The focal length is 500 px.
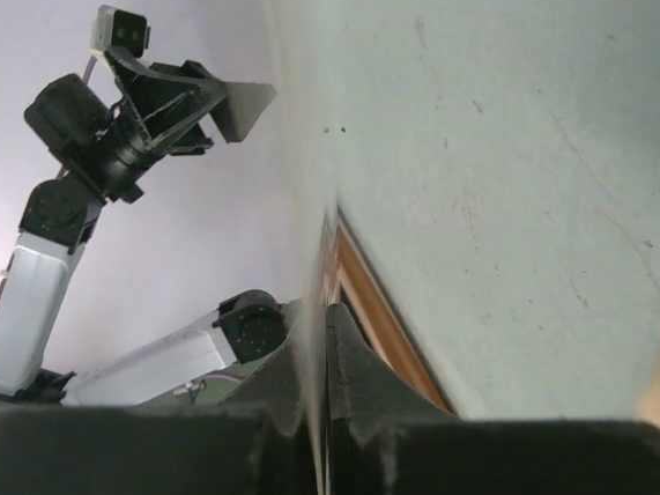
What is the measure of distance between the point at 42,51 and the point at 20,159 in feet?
0.531

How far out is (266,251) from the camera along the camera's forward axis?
910 millimetres

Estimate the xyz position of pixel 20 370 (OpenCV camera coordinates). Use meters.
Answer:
(-0.335, 0.133, 0.533)

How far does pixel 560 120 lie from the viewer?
150mm

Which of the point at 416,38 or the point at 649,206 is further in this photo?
the point at 416,38

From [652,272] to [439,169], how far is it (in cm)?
12.9

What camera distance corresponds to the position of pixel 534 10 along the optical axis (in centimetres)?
14.8

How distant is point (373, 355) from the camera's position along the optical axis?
0.100 metres

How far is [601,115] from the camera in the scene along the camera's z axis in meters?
0.133

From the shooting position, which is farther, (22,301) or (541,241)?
(22,301)

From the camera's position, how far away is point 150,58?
721 mm

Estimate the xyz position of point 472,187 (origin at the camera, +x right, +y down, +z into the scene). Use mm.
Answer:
(62, -26, 216)

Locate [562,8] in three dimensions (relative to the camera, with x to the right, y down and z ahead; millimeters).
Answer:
(64, -66, 137)

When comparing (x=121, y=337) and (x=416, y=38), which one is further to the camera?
(x=121, y=337)

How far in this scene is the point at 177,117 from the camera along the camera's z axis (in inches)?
17.15

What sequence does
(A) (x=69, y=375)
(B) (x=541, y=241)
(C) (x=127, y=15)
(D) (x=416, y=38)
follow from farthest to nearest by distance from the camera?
(A) (x=69, y=375), (C) (x=127, y=15), (D) (x=416, y=38), (B) (x=541, y=241)

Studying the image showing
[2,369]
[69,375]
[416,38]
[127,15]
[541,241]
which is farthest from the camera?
[69,375]

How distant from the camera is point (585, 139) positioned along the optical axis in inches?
5.56

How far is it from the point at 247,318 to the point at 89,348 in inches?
19.27

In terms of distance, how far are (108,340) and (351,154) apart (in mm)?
699

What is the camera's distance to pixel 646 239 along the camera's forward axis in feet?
0.422

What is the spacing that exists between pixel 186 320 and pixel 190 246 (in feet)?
0.506

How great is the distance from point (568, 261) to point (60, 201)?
0.491 m
